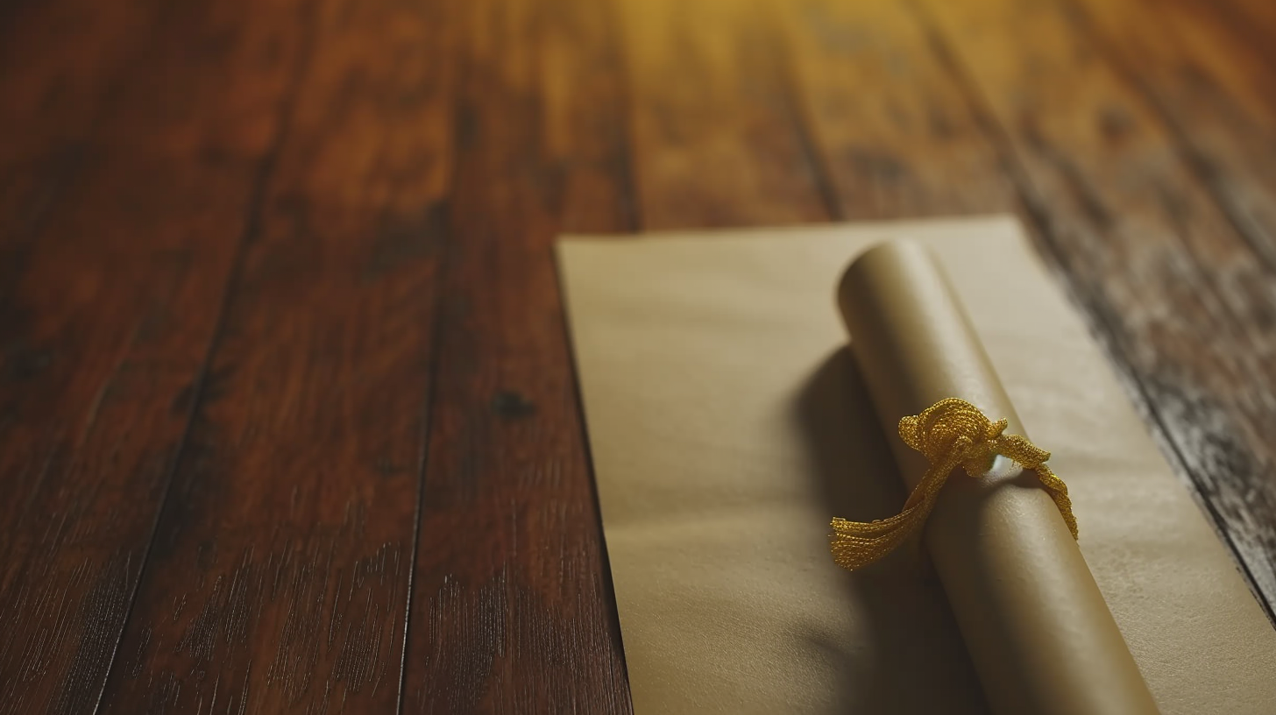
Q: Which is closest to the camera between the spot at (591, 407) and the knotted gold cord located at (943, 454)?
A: knotted gold cord located at (943, 454)
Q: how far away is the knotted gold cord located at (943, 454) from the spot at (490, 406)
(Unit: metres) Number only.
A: 0.205
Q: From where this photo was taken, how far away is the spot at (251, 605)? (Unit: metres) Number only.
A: 0.627
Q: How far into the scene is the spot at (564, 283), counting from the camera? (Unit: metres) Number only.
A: 0.783
